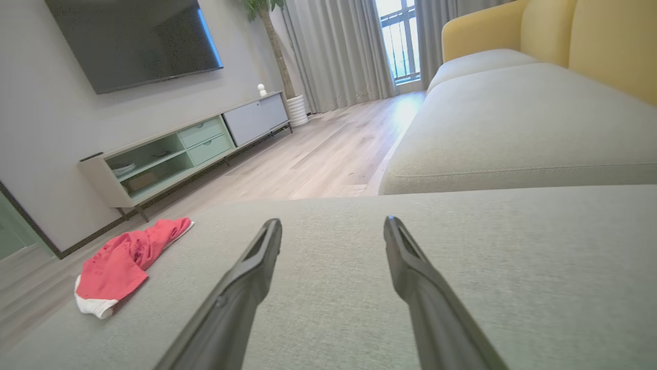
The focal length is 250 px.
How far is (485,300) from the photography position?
18.7 cm

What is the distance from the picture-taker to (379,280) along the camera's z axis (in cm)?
23.4

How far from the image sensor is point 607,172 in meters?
0.370

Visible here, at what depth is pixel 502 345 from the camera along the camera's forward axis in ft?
0.519

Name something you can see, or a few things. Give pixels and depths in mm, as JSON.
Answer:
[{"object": "red garment", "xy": [123, 262], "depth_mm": 376}]

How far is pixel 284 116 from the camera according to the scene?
115.49 inches

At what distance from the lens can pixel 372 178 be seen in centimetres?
135.2

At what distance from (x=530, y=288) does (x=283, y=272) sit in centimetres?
22.6

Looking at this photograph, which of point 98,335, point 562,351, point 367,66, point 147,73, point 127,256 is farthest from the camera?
point 367,66

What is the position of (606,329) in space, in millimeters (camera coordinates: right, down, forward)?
(173, 77, 147)

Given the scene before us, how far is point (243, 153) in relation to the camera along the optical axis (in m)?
2.826

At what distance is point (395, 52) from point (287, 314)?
148.94 inches

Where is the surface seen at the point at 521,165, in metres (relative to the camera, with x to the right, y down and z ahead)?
(0.333, -0.068, 0.430)

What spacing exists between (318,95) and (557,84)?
343.3cm

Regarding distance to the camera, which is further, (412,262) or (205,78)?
(205,78)

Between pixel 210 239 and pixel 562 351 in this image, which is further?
pixel 210 239

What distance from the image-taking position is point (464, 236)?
25.6cm

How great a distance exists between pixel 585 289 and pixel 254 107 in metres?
2.732
